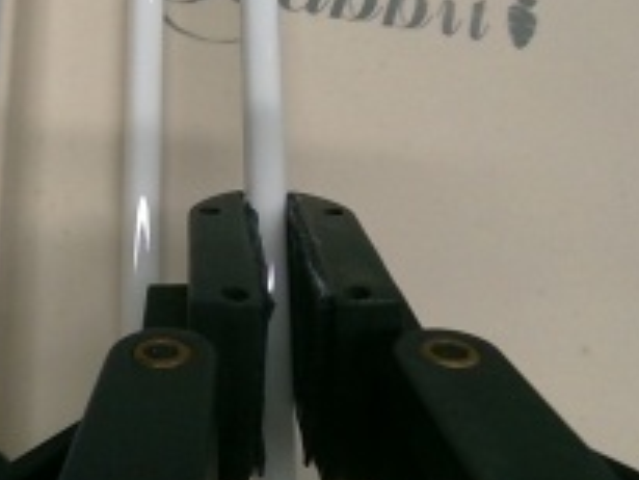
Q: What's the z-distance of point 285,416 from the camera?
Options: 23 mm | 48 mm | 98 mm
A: 98 mm
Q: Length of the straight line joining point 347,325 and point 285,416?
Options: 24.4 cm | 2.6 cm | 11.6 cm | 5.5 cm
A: 2.6 cm
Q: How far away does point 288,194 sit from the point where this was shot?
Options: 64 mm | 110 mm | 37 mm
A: 110 mm
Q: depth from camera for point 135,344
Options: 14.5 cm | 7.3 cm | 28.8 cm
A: 7.3 cm
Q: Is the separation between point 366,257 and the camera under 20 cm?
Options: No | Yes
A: Yes
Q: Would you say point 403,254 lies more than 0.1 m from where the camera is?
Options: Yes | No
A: Yes
